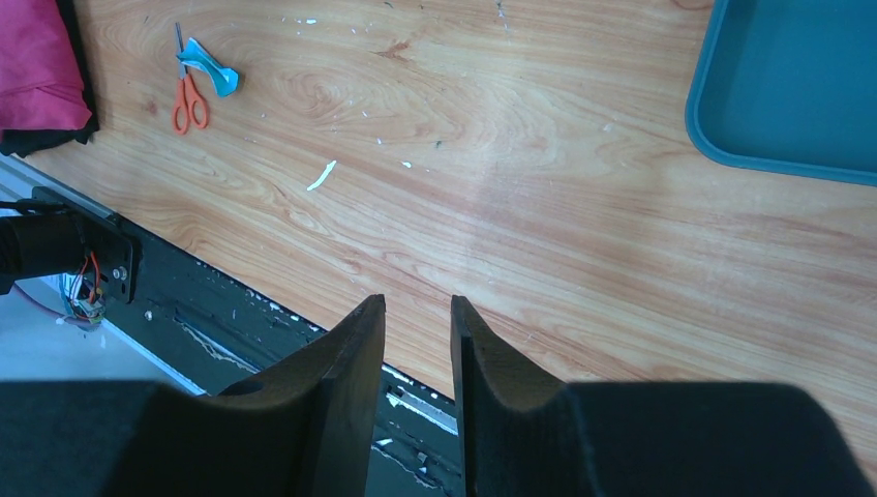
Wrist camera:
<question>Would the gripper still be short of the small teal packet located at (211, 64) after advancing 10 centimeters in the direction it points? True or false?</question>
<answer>True</answer>
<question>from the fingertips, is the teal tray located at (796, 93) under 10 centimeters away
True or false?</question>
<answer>False</answer>
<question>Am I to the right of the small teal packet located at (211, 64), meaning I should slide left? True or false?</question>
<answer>True</answer>
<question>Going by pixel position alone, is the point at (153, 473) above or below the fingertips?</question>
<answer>Below</answer>
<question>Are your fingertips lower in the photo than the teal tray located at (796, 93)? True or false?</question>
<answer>True</answer>
